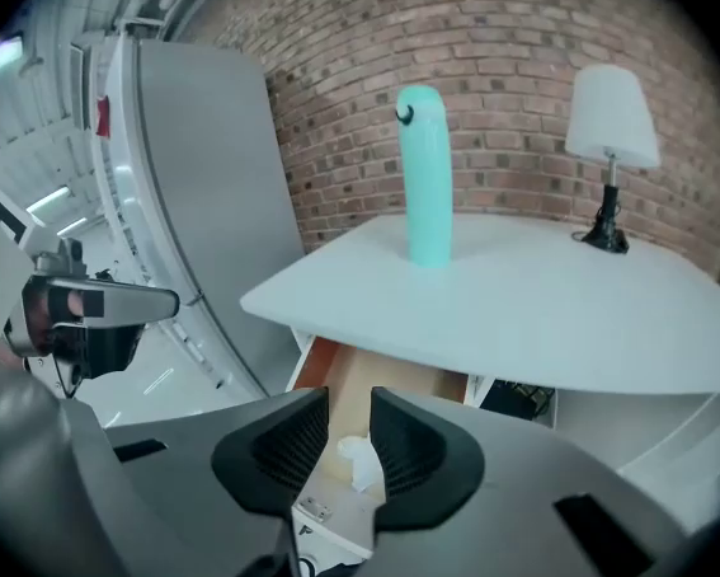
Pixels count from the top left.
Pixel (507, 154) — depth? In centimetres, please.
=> 42.3
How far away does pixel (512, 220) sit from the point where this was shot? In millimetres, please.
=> 454
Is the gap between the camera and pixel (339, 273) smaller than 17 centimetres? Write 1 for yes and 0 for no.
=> 0
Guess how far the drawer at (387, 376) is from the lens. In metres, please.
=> 0.363
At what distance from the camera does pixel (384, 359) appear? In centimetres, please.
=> 39.0
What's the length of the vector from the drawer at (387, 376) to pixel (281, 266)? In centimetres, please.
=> 59.0
